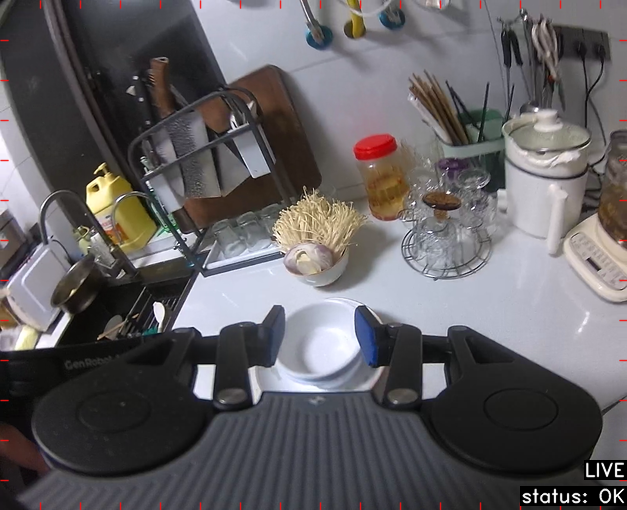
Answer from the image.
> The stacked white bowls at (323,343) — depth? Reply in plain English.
The distance between the lens and the stacked white bowls at (323,343) is 38.8 centimetres.
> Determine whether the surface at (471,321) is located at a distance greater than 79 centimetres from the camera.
no
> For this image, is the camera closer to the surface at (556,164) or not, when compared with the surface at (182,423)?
no
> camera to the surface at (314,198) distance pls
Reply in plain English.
The distance between the lens and the surface at (314,198) is 55.6 centimetres.
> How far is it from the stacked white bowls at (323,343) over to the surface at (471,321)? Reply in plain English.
Taking depth into account, the stacked white bowls at (323,343) and the surface at (471,321) are 21.8 centimetres apart.
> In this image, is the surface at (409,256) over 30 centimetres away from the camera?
yes
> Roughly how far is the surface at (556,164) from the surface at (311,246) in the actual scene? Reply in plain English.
The actual distance between the surface at (556,164) and the surface at (311,246) is close to 42.5 centimetres.
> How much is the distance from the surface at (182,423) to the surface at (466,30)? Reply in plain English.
As the crow flies, the surface at (182,423) to the surface at (466,30) is 71.7 centimetres.
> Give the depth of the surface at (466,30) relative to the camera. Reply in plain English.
The estimated depth of the surface at (466,30) from the camera is 43.8 centimetres.
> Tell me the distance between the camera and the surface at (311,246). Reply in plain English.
The depth of the surface at (311,246) is 47.3 centimetres.
